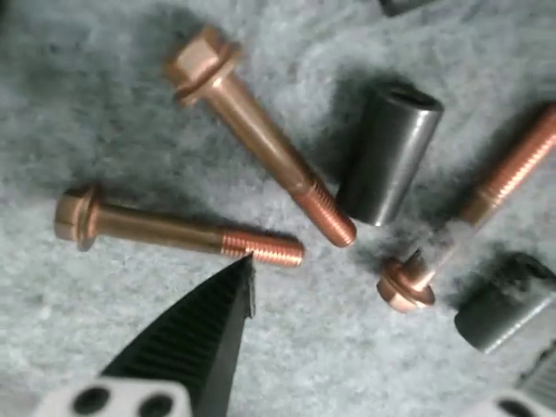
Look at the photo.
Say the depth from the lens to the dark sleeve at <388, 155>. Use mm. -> 96 millimetres
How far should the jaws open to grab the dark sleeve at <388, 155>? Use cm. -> 1.6 centimetres
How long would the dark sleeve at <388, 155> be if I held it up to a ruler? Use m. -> 0.036 metres
